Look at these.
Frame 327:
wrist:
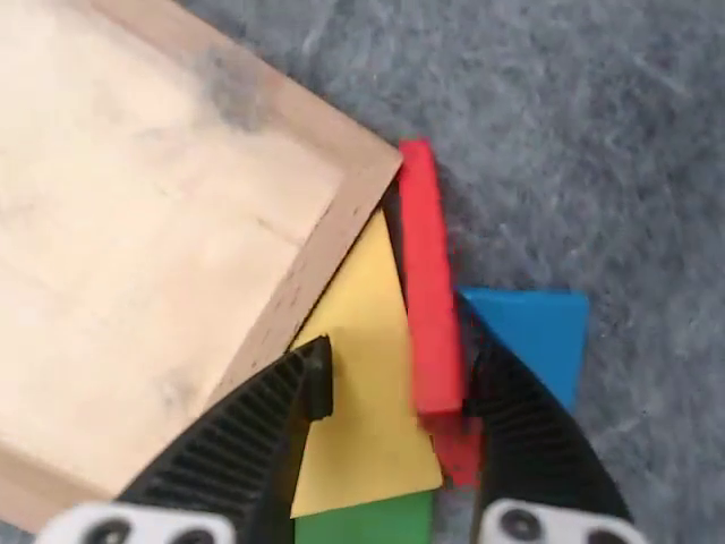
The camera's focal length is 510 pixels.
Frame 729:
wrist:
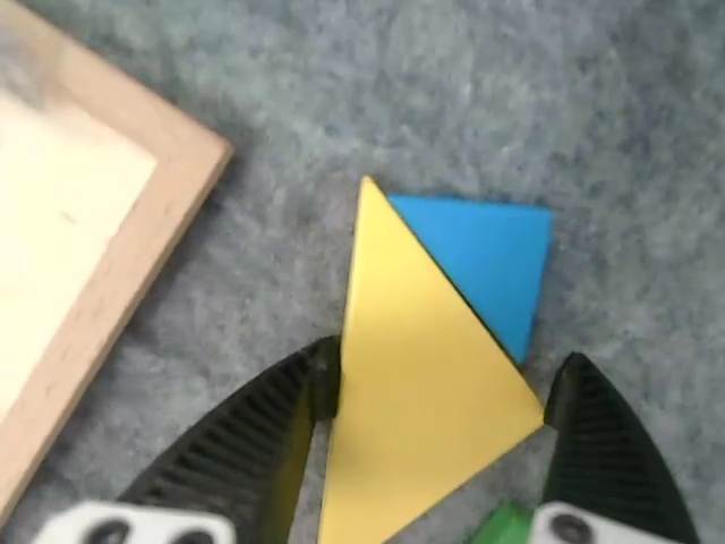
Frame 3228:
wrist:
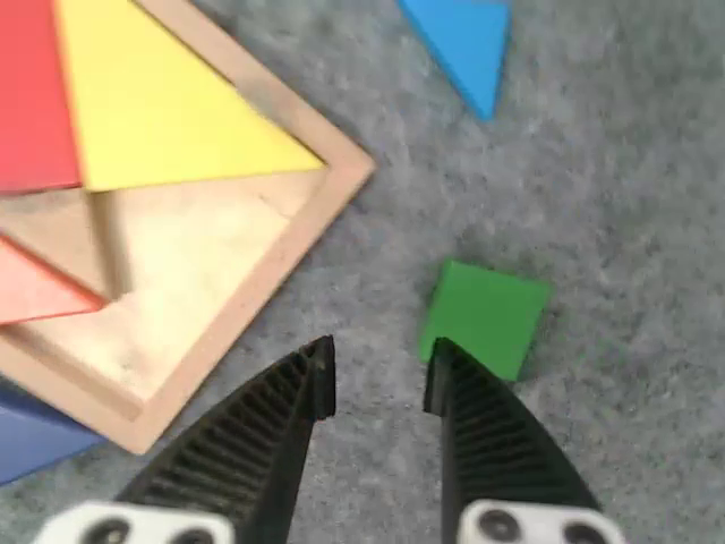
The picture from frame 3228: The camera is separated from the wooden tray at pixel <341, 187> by 6 inches.
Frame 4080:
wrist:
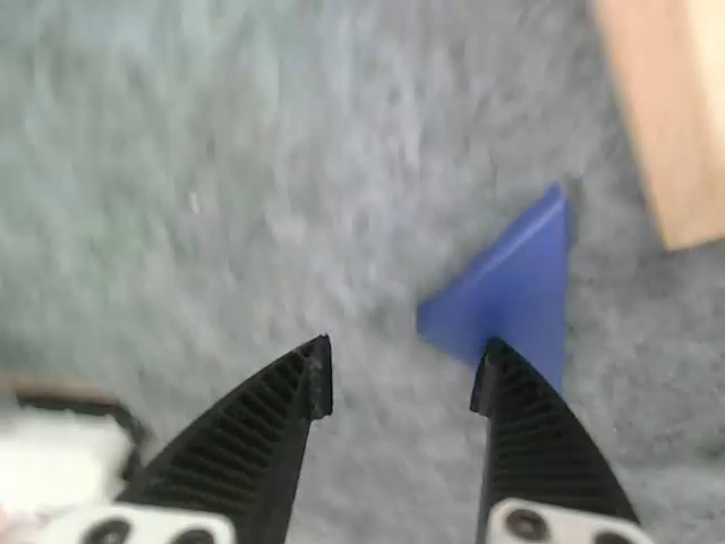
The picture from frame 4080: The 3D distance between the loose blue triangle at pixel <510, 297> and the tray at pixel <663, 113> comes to 2 inches.
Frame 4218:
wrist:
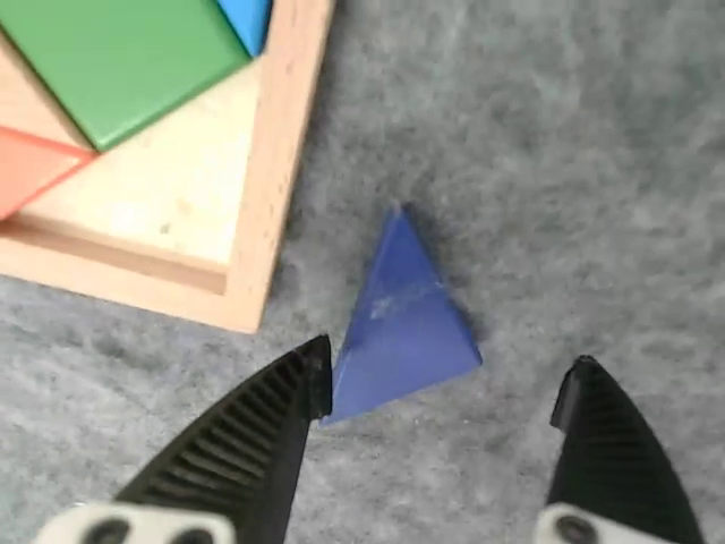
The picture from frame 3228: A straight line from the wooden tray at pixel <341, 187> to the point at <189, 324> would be 3 inches long.
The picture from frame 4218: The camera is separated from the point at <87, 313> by 5 inches.
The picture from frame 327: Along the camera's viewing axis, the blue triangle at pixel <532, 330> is 12 inches out.
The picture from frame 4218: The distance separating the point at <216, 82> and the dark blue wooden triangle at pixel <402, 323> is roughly 3 inches.
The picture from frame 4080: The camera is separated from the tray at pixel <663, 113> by 4 inches.
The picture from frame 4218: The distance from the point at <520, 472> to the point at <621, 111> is 4 inches.
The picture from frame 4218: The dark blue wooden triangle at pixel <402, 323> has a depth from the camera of 5 inches.
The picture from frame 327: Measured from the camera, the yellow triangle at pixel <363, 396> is 12 inches away.
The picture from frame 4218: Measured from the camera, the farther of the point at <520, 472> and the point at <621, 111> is the point at <520, 472>.
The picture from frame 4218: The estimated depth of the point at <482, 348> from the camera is 5 inches.
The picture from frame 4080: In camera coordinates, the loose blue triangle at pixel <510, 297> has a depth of 5 inches.
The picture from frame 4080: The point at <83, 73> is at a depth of 4 inches.
